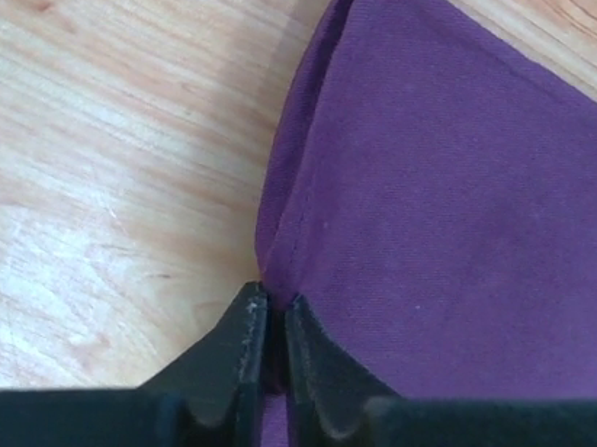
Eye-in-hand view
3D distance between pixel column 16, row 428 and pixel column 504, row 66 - 14.8cm
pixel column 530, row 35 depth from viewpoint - 15.3cm
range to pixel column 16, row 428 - 3.2cm
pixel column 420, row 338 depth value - 16.0cm
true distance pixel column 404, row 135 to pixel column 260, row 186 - 4.0cm
